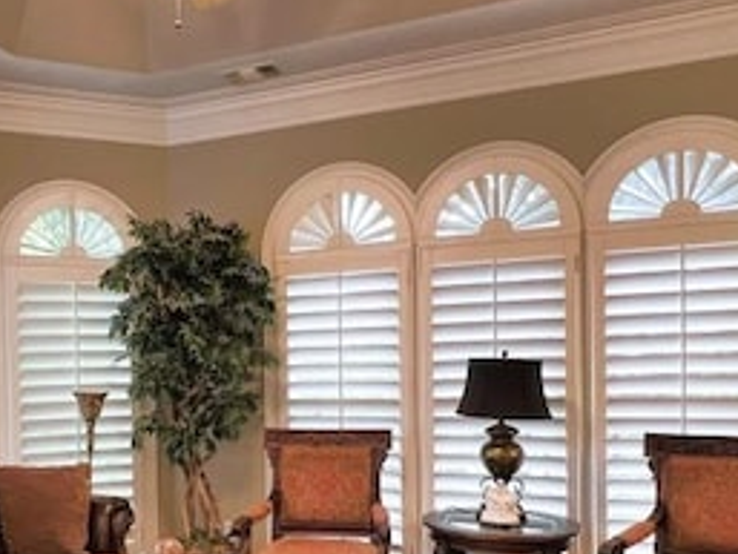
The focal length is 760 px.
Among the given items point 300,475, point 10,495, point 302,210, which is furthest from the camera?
point 302,210

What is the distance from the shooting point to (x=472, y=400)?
3589mm

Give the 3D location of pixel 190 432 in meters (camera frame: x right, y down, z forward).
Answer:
(-1.03, 0.90, 4.14)

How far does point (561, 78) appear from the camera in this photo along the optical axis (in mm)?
4314

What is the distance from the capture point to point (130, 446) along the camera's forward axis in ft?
14.6

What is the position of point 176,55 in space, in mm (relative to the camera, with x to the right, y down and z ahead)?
(-1098, -1185, 4286)

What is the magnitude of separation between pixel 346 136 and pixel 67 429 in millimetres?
2399

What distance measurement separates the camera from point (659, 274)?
403 cm

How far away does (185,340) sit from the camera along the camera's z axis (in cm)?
406

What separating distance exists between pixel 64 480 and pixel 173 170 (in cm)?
221

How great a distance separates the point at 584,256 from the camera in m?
4.14

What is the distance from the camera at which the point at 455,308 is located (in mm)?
4275

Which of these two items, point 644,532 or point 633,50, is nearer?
point 644,532

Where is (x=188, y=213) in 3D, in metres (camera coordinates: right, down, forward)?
(-1.16, -0.37, 4.73)

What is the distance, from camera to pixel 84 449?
432cm

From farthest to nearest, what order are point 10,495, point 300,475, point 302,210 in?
point 302,210 > point 300,475 > point 10,495

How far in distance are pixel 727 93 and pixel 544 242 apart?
1.04m

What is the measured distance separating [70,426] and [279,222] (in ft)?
5.81

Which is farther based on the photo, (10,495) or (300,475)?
(300,475)

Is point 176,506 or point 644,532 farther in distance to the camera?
point 176,506

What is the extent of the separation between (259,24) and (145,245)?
1.30m

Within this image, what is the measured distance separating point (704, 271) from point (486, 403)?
1.27 metres

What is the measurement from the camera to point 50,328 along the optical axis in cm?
433
